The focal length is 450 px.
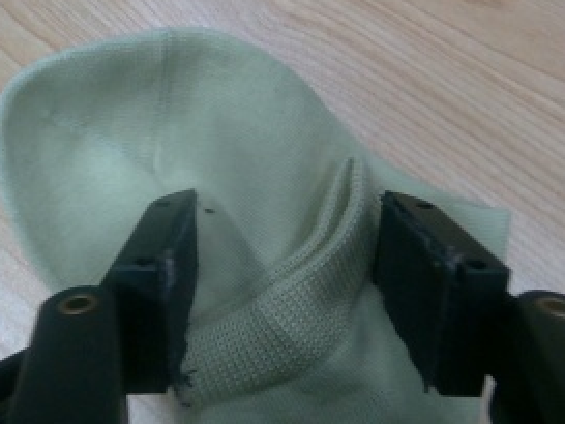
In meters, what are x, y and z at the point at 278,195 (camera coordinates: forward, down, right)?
(0.096, -0.004, -0.001)

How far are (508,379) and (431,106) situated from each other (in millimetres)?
81

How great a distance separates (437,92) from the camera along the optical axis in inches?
5.09

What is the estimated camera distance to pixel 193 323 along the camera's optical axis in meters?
0.09

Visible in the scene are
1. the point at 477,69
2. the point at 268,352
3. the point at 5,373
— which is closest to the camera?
the point at 5,373

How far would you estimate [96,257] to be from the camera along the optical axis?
92 mm

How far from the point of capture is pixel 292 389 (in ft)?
0.29

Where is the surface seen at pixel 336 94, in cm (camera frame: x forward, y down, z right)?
(12.6, -3.3, 1.4)

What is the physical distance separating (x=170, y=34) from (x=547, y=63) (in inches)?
4.26

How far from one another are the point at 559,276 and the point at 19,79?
14.1cm

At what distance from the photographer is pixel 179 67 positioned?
0.10 metres

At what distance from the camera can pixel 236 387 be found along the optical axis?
8.7 cm

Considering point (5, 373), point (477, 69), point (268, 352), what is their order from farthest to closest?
1. point (477, 69)
2. point (268, 352)
3. point (5, 373)

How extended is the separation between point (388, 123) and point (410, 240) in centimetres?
5.3

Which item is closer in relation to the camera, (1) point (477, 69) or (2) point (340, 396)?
(2) point (340, 396)

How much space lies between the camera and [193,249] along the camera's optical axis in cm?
8.9

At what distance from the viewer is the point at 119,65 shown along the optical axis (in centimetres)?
9.3

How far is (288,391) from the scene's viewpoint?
9.0cm

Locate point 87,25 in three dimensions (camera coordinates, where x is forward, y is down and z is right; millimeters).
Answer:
(122, -53, -55)

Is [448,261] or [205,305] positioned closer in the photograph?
[448,261]

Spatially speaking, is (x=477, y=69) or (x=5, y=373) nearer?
(x=5, y=373)

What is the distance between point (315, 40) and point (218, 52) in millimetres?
43

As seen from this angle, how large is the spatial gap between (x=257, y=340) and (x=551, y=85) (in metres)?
0.11
